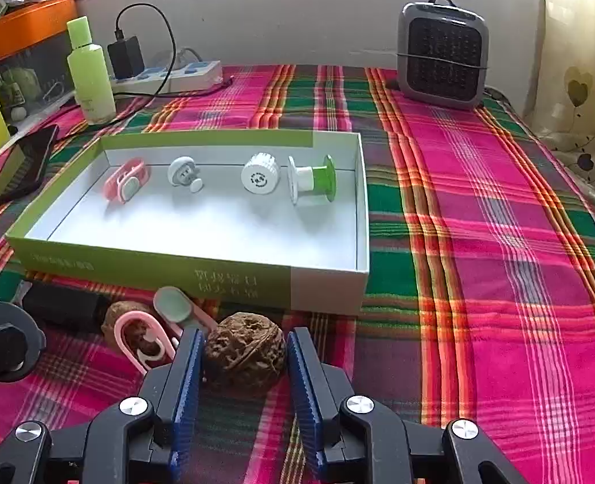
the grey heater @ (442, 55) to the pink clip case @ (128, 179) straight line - 0.384 m
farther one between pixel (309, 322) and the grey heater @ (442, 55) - the grey heater @ (442, 55)
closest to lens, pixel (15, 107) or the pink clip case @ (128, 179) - the pink clip case @ (128, 179)
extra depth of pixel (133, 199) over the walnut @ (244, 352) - 0.164 m
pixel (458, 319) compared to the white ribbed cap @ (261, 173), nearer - pixel (458, 319)
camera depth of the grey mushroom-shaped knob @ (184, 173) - 0.268 m
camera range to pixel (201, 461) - 0.131 m
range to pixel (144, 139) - 0.290 m
